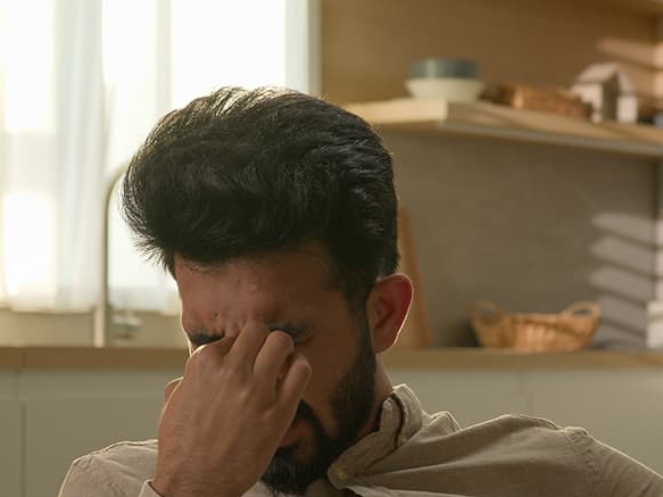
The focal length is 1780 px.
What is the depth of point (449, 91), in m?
4.828
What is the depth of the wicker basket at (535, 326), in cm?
489.1
